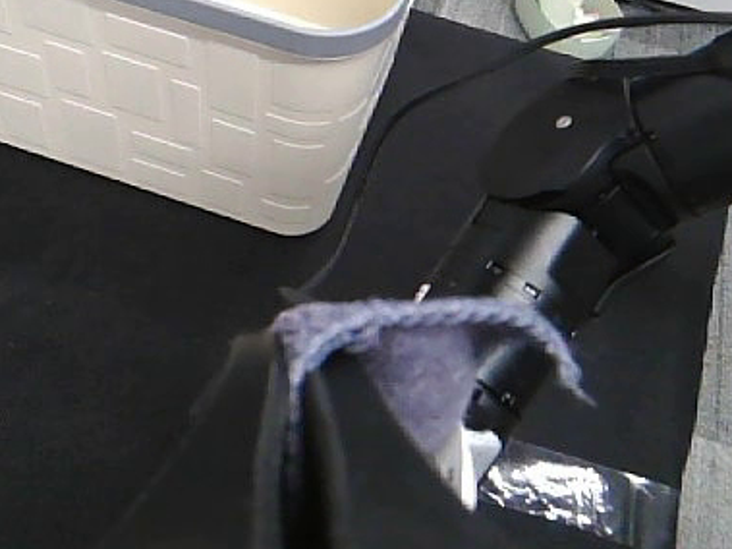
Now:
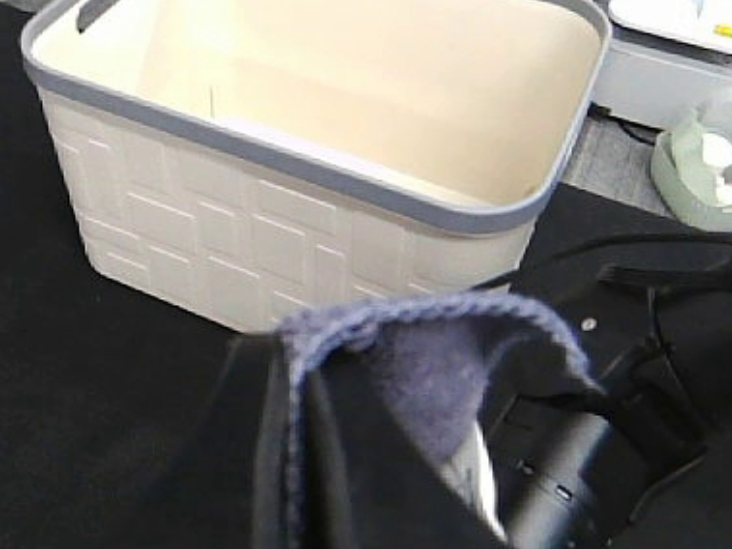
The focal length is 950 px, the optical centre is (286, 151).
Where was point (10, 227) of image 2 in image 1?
out of view
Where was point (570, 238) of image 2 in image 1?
[430, 65]
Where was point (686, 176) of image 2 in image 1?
[547, 9]
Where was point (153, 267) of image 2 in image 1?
[4, 114]
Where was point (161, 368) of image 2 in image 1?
[20, 215]
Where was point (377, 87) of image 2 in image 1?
out of view
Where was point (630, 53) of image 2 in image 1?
out of view
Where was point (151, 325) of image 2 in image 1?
[8, 174]
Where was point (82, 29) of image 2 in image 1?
out of view
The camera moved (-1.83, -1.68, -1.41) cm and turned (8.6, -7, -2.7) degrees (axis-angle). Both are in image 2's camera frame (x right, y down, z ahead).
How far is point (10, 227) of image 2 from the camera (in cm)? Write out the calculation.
Match in image 1: out of view, so can't triangulate
Depth by eye ~ 78.2 cm
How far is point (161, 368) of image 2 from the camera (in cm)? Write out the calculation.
Match in image 1: (20, 215)
Lens distortion: small
Without the rotation = (20, 215) rotated by (-8.6, 7, 2.7) degrees = (132, 347)
Disparity in x = 132 - 161 = -29 px
Pixels from centre = 132 - 286 = -154 px
Depth = (focal length * move right - pixels from centre * move ahead) / disparity = (950 * (-1.83) - (-154) * (-1.41)) / (-29) = (-1738.5 - 217.14) / (-29) = -1955.64 / (-29) = 67.4 cm
